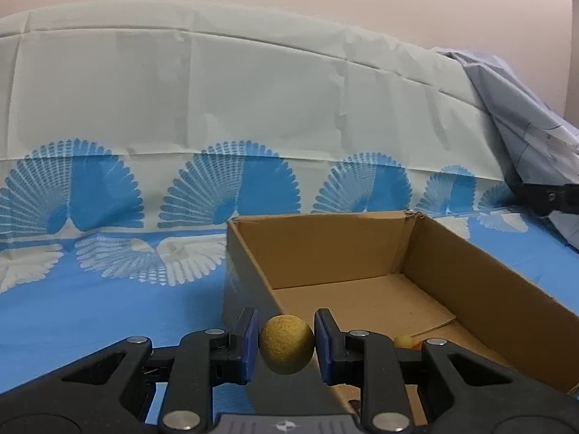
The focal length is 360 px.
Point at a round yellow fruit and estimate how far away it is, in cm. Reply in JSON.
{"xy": [287, 351], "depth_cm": 13.1}
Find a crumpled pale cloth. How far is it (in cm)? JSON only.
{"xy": [552, 160], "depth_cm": 83.0}
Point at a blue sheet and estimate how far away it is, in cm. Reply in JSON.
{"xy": [73, 323], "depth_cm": 37.5}
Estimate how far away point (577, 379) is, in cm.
25.8
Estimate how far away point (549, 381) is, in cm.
29.6
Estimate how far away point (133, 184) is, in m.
0.55
